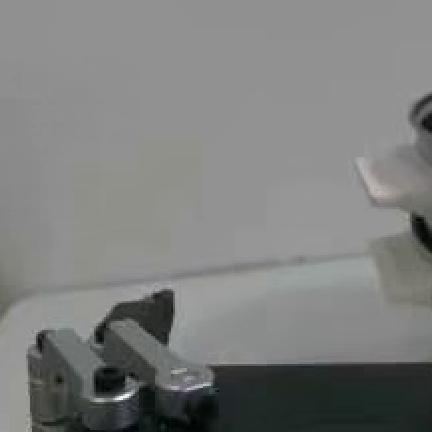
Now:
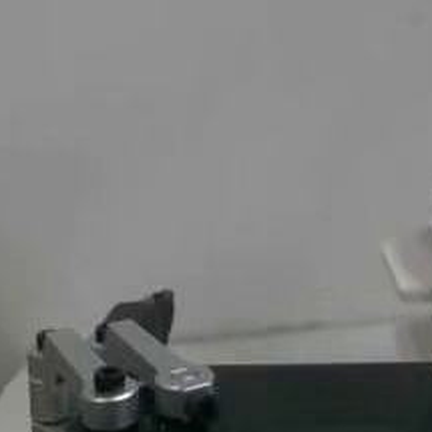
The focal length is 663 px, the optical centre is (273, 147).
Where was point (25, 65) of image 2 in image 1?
[7, 5]
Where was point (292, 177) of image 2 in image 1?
[275, 115]
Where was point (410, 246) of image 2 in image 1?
[383, 159]
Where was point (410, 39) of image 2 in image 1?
out of view
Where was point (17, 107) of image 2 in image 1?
[0, 48]
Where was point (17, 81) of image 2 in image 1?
out of view
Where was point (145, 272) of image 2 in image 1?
[133, 210]
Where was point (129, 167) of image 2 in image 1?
[114, 107]
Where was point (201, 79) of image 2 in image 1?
[184, 17]
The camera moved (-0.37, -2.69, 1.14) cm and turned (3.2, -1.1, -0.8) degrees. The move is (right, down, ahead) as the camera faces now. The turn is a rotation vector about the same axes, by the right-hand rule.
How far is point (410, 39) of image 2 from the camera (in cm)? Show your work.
In image 1: out of view, so can't triangulate
Estimated depth ≈ 67.2 cm
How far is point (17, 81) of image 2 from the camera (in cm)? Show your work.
In image 1: out of view, so can't triangulate
Estimated depth ≈ 66.9 cm
